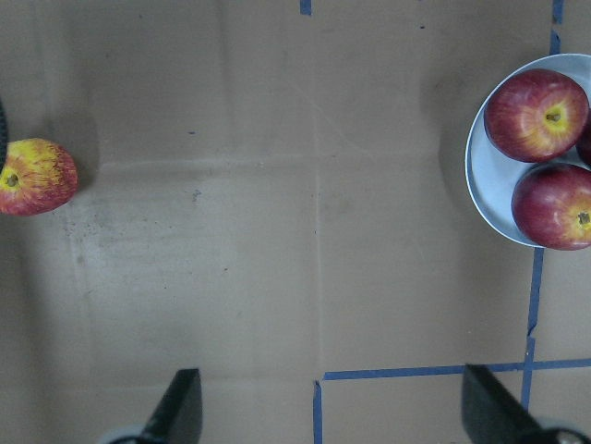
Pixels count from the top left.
- Which side edge of the image, left or right, would the apple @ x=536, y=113 reach first if pushed sideways along the shortest route out? Return JSON.
- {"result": "right"}
- With respect to the apple, does a rightward slide of the gripper in the camera image move it toward it or away from it? Return JSON.
- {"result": "toward it"}
